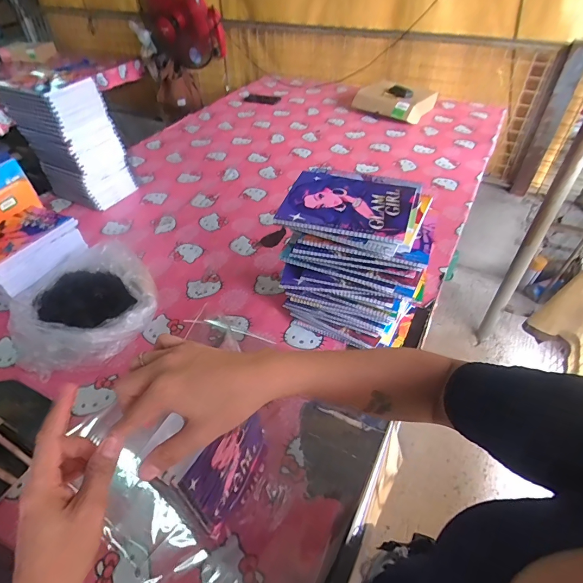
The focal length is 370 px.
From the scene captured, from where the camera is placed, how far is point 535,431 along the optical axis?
1.023ft

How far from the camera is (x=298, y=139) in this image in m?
1.480

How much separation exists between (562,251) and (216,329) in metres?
2.309

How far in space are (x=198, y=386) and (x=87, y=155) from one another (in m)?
1.010

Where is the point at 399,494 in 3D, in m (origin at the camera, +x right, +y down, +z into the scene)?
(0.403, 0.757, 1.380)

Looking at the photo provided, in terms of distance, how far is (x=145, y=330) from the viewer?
0.795 m

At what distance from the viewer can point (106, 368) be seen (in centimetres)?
72.1

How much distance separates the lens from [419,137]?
1514 mm

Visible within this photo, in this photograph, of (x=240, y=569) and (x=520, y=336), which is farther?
(x=520, y=336)

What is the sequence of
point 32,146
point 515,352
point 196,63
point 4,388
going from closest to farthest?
point 4,388 → point 32,146 → point 515,352 → point 196,63

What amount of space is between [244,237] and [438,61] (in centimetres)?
153.5

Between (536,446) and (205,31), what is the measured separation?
2.362 m

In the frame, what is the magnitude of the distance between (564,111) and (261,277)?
1961 millimetres

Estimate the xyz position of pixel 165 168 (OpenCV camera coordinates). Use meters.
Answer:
(-0.458, -0.450, 1.352)

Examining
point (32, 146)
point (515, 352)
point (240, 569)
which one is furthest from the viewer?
point (515, 352)

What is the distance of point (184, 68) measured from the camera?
7.743 feet

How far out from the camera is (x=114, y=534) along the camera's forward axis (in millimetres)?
510

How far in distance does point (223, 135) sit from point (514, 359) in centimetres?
174.6

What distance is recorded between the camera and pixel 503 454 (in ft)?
1.070

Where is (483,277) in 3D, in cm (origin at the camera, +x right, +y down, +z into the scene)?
(118.5, -8.9, 228.9)

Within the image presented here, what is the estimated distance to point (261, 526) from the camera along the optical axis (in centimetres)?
53.9

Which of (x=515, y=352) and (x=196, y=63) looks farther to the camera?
(x=196, y=63)

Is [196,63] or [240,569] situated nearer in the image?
[240,569]
